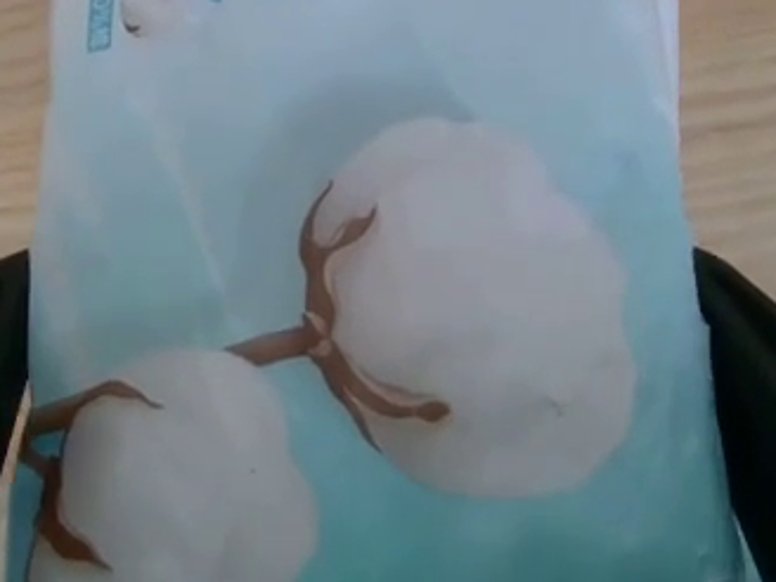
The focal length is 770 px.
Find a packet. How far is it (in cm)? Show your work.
Pixel: (372, 481)
Edges: (34, 285), (694, 285)
Span in the image = 694 − 34 = 660 px
Actual span ≈ 9.0 cm
Depth = focal length × actual span ÷ span in the image = 770 × 9.0 ÷ 660 = 10.5 cm
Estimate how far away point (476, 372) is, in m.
0.103
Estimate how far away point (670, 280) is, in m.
0.098
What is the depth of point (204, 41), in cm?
11.5
